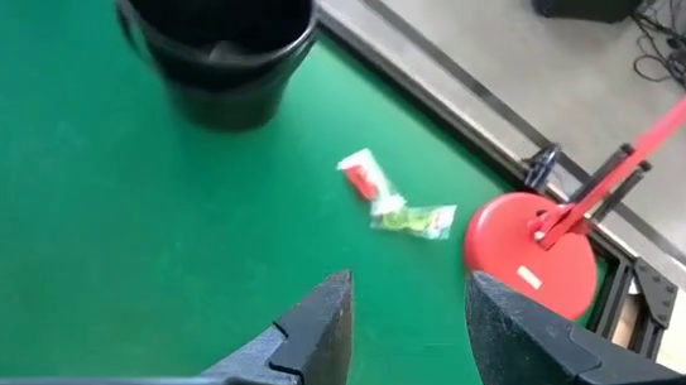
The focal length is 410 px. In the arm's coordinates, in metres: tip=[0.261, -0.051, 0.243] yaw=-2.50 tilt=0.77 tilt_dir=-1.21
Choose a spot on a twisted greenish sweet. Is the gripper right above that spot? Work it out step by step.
Twisted greenish sweet: pixel (415, 220)
Going straight down, the gripper lands at: (313, 356)
Offset right in the image: about 0.091 m
Offset up in the image: about 0.130 m
Image right, in the arm's axes = (cos(yaw), sin(yaw)) = (cos(-2.50), sin(-2.50)) = (-0.801, -0.598)
Image up, in the arm's axes = (-sin(yaw), cos(yaw)) = (0.598, -0.801)
Move = offset right * image right + offset up * image up = 0.091 * (-0.801, -0.598) + 0.130 * (0.598, -0.801) = (0.005, -0.159) m
Goal = tip + move = (0.261, -0.051) + (0.005, -0.159) = (0.266, -0.210) m
Length of the move = sqrt(0.005^2 + (-0.159)^2) = 0.159 m
Lined up (within 0.02 m)? 0.159 >= 0.02, so no
